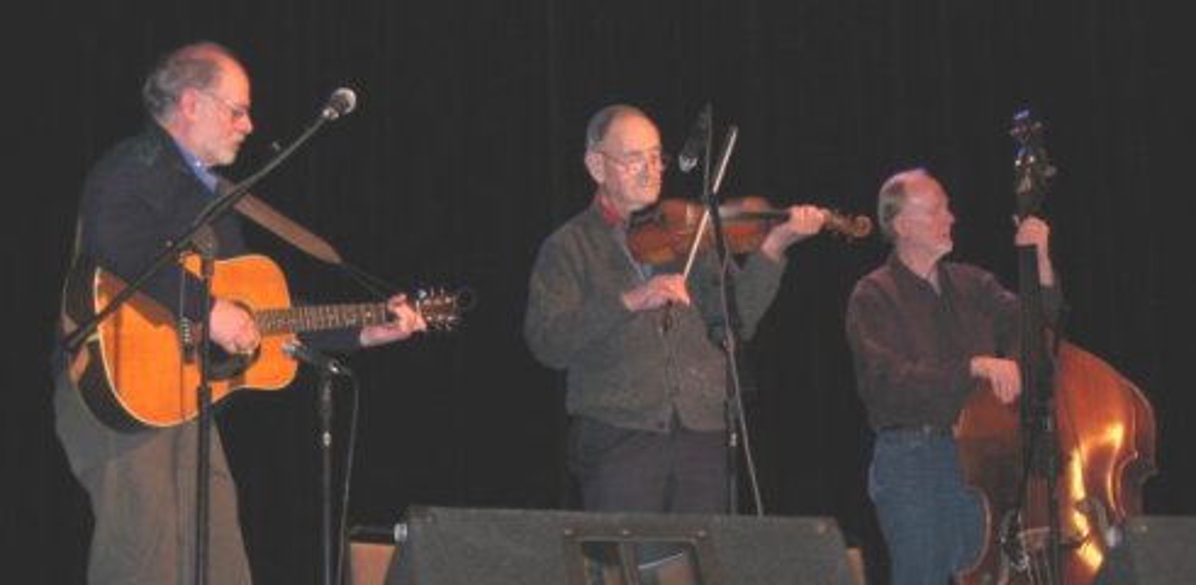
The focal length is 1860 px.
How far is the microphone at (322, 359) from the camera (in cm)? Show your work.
Opposite edges: (285, 344), (353, 376)
Real span parallel to the image plane ≈ 18.3 cm
Span in the image = √((353 - 285)² + (376 - 344)²) = 75 px
Depth = focal length × real span / span in the image = 1860 × 18.3 / 75 = 453.8 cm
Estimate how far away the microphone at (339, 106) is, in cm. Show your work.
Opposite edges: (324, 105), (357, 105)
Real span parallel to the image plane ≈ 7.2 cm
Span in the image = 357 - 324 = 33 px
Depth = focal length × real span / span in the image = 1860 × 7.2 / 33 = 405.8 cm
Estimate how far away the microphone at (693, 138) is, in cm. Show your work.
Opposite edges: (712, 106), (680, 171)
Real span parallel to the image plane ≈ 18.0 cm
Span in the image = √((712 - 680)² + (171 - 106)²) = 72 px
Depth = focal length × real span / span in the image = 1860 × 18.0 / 72 = 465.0 cm
